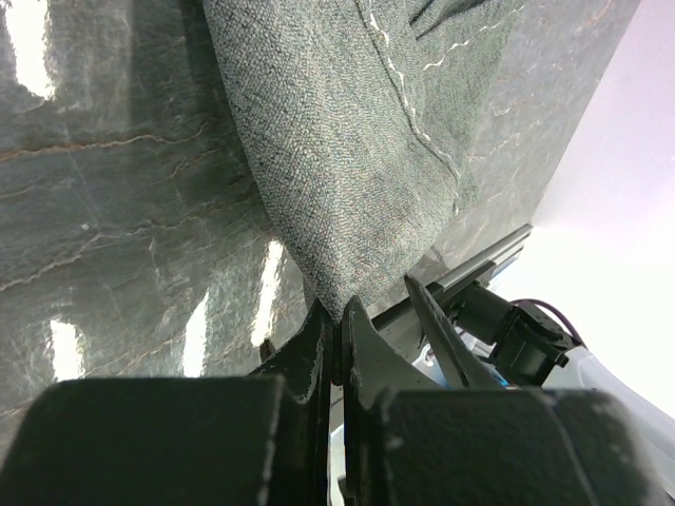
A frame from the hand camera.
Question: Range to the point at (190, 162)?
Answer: Approximately 14.3 centimetres

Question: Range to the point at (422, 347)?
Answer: Approximately 50.9 centimetres

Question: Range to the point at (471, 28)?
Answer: Approximately 22.5 centimetres

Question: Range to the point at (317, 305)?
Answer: Approximately 13.4 centimetres

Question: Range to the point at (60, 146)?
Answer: Approximately 11.0 centimetres

